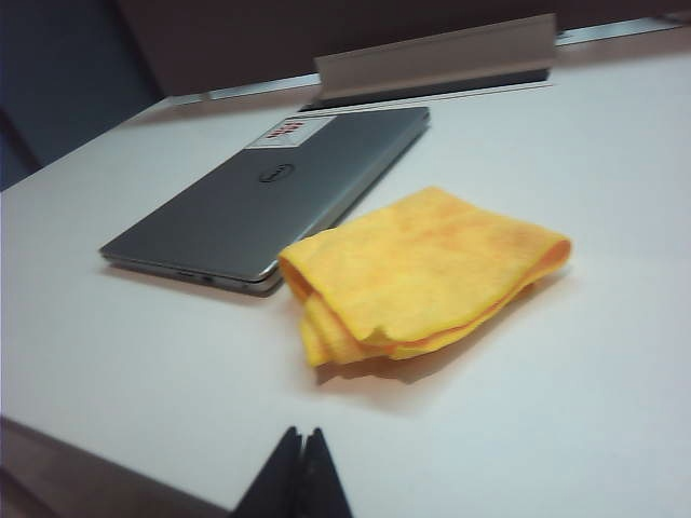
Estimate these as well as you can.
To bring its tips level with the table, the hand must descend 135 mm.
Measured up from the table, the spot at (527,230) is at 23 mm.
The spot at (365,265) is 28 mm above the table.
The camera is 214 mm above the table.
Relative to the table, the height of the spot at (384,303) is 27 mm.
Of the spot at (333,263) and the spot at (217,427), the spot at (333,263) is higher.
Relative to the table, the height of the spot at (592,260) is 0 mm.
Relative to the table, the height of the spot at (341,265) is 33 mm.
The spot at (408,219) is 18 mm above the table.
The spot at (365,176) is 17 mm above the table.
